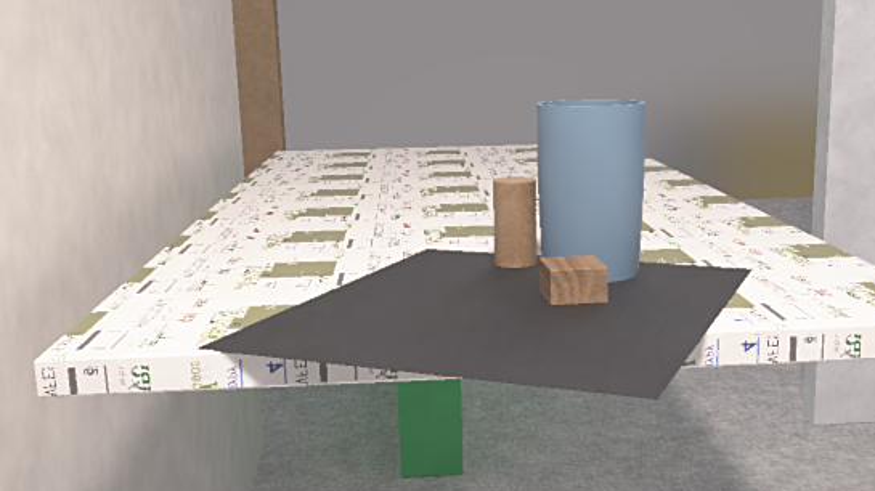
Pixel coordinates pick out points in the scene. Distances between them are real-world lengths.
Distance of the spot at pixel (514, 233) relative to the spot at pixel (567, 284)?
~15.3 cm
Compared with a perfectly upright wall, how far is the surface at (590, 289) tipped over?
~0°
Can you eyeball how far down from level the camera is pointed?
~11°
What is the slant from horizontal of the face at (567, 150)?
~90°
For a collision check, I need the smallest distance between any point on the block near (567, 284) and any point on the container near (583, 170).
~2.1 cm
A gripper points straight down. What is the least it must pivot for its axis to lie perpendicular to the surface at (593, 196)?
~89°
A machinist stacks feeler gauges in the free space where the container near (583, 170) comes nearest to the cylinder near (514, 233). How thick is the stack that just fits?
~1.2 cm
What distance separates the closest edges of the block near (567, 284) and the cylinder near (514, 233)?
~9.8 cm
